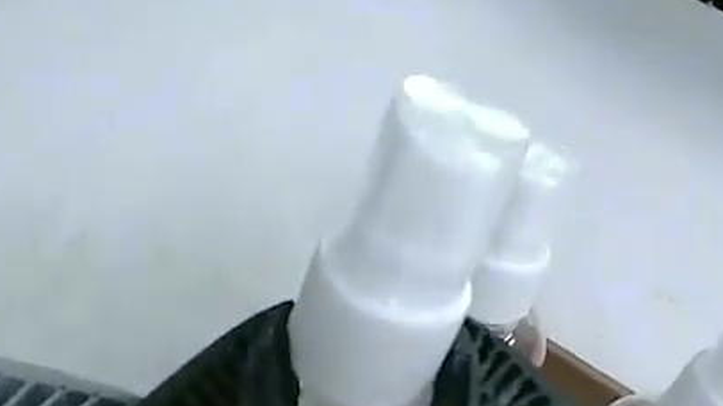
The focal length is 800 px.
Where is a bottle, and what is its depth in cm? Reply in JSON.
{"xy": [381, 307], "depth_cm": 11.7}
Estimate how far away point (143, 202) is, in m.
0.34
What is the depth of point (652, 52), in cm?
42.5
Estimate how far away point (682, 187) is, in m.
0.37
